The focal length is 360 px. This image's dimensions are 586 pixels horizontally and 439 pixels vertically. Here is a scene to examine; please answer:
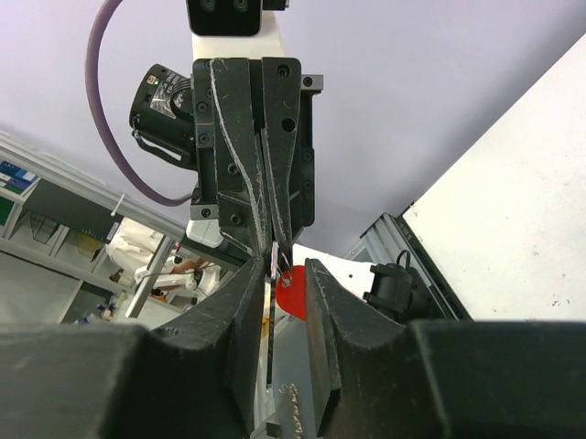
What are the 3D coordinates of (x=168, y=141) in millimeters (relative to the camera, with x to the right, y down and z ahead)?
(-96, -60, 282)

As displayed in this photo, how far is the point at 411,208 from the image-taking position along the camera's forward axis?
0.823m

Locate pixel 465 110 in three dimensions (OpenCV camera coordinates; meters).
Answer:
(0.367, -0.227, 0.753)

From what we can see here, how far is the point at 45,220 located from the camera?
2738mm

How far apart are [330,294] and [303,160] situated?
138 mm

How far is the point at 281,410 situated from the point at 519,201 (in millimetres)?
678

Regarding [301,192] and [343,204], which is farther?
[343,204]

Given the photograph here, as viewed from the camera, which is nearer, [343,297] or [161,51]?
[343,297]

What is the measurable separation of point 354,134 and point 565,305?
467 millimetres

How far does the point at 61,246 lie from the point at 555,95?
3184mm

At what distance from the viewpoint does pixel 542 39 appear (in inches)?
27.17

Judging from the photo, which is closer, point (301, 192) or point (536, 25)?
point (301, 192)

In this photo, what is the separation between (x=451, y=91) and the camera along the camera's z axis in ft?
2.389

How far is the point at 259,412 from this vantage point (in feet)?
3.031

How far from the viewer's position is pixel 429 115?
752 millimetres

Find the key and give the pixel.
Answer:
(273, 315)

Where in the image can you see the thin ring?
(287, 280)

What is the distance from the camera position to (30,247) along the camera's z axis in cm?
272.4

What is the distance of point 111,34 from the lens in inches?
23.92
